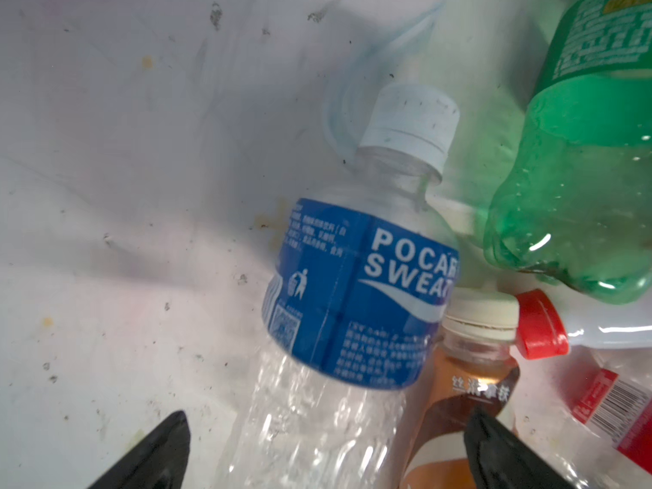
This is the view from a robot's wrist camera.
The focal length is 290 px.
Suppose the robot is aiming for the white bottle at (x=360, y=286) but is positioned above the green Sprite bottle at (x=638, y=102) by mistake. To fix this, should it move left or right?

left

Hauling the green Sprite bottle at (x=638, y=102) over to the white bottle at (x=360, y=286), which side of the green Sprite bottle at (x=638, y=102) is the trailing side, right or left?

right

